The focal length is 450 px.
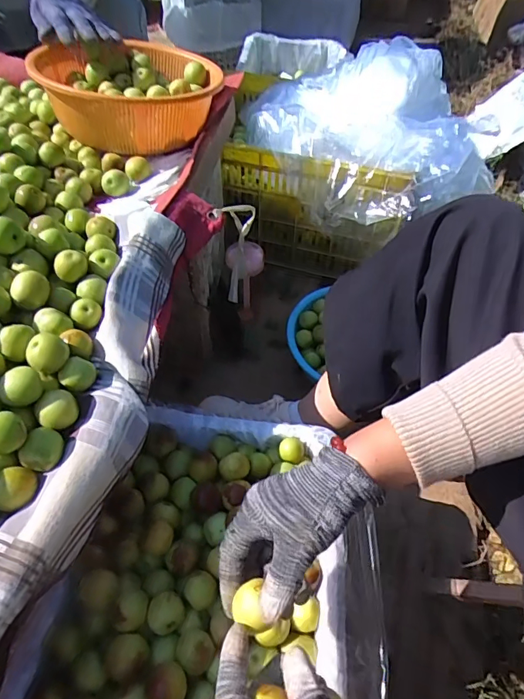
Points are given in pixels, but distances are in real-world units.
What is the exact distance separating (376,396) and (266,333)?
433 millimetres

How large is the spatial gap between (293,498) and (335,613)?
181mm

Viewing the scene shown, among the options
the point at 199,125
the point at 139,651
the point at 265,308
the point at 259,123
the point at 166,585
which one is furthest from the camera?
the point at 265,308

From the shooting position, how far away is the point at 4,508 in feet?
1.107

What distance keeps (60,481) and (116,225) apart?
0.331 meters

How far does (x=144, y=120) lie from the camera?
2.036 ft

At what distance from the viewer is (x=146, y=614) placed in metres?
0.416

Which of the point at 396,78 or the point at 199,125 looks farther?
the point at 396,78

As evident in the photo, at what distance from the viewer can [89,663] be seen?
0.403 metres

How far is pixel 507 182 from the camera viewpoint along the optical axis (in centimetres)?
137.2

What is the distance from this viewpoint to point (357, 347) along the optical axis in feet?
1.820

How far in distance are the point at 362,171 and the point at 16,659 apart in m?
0.866

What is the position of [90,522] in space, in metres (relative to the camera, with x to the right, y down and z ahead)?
(-0.144, 0.146, 0.380)

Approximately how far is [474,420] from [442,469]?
4.3 centimetres

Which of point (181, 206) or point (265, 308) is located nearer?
point (181, 206)

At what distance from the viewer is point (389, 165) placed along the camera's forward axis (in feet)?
2.754

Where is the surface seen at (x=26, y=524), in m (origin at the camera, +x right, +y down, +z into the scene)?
(-0.170, 0.126, 0.325)

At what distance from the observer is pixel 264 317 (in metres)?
1.001

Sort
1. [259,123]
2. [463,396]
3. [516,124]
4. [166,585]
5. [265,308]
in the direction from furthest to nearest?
1. [516,124]
2. [265,308]
3. [259,123]
4. [166,585]
5. [463,396]

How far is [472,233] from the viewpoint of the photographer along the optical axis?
1.344ft

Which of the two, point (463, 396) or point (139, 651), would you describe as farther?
point (139, 651)

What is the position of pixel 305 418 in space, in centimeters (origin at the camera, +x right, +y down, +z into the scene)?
(6.5, 10.3, 67.0)

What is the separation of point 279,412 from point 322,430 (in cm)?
16.0
